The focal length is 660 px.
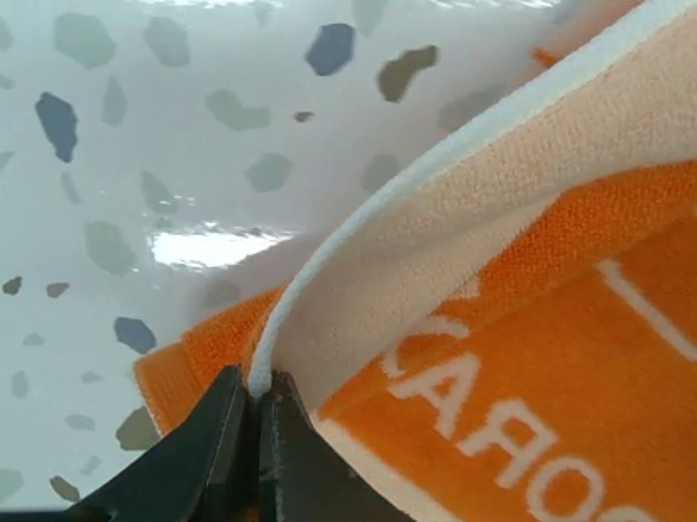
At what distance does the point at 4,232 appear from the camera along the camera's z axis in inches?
8.42

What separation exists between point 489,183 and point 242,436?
0.088 m

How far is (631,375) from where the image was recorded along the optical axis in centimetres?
20.8

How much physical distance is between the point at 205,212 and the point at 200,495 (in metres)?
0.140

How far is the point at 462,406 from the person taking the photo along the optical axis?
8.43 inches

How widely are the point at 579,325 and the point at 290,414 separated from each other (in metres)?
0.124

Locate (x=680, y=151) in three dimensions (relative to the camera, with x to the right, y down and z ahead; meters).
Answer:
(0.085, -0.028, 0.177)

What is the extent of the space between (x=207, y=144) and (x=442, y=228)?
81mm

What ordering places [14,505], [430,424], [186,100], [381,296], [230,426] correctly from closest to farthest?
[230,426] < [381,296] < [186,100] < [430,424] < [14,505]

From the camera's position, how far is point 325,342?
167 millimetres

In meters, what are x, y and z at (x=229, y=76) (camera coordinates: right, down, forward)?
(-0.036, -0.055, 0.194)

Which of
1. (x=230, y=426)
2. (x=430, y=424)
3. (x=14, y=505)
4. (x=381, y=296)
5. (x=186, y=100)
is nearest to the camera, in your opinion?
(x=230, y=426)

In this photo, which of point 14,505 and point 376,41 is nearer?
point 376,41

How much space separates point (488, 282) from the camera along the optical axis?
0.623 feet

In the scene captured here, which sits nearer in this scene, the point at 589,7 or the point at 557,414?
the point at 589,7

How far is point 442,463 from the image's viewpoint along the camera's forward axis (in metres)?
0.221

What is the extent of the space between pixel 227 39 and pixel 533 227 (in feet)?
0.334

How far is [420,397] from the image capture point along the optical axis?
21.4 centimetres

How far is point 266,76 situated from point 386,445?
124mm

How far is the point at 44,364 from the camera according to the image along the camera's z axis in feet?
0.748

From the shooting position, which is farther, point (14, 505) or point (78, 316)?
point (14, 505)

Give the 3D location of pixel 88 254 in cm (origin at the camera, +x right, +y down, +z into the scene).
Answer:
(-8.7, -0.2, 21.4)

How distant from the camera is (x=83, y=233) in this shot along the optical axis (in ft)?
0.696
